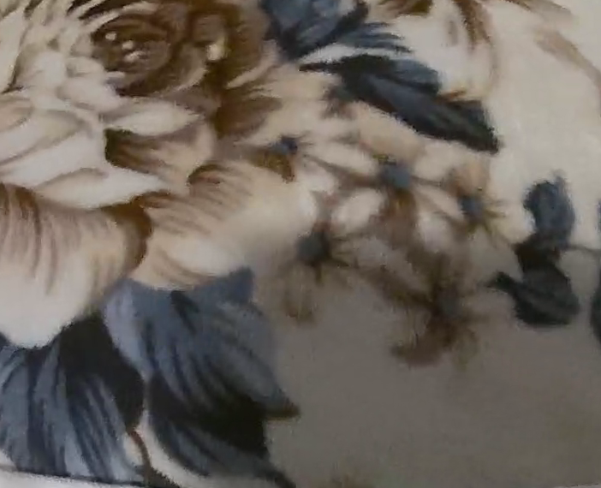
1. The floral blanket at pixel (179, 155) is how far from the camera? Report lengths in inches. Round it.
6 inches
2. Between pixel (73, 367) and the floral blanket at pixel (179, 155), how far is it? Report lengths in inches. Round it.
3 inches
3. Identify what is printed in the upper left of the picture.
It is a large flower with cream and brown petals.
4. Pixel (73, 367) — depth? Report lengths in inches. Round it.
5 inches
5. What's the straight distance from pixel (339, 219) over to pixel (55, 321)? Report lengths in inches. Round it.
3 inches
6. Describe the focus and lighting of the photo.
Slightly blurry, with shadow at the lower right
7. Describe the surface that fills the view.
Soft-looking, floral-printed surface, likely fabric
